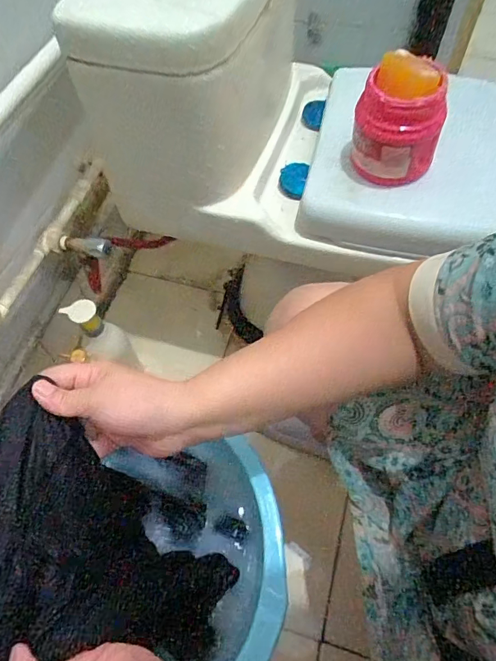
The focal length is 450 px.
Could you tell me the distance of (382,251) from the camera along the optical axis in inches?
22.78

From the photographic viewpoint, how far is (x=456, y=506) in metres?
0.41

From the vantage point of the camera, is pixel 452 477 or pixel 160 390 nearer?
pixel 160 390

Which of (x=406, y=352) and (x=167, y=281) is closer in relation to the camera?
(x=406, y=352)

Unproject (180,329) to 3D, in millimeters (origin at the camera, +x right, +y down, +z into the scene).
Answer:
(-156, -3, 1035)

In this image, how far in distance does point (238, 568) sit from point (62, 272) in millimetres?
552

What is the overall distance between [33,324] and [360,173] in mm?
582

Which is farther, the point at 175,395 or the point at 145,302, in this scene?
the point at 145,302

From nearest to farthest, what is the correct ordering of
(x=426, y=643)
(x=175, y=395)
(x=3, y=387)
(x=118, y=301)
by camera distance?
1. (x=175, y=395)
2. (x=426, y=643)
3. (x=3, y=387)
4. (x=118, y=301)

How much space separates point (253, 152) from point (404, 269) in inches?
20.87

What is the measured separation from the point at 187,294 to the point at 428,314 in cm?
77.5

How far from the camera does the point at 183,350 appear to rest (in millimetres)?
976

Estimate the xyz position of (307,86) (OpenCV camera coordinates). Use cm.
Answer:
(9.8, -40.3, 74.2)

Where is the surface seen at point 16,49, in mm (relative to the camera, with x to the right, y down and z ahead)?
(-376, -457, 728)

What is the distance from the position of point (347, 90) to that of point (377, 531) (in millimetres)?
611

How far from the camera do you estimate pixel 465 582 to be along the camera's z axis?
38.0 centimetres

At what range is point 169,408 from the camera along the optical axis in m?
0.32

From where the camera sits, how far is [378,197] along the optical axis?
56.1cm

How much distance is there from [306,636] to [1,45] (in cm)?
106.0

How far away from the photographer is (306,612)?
2.416 feet

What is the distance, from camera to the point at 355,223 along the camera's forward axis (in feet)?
1.87

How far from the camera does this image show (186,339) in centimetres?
103.7

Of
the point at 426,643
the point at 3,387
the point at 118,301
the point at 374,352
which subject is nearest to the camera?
the point at 374,352
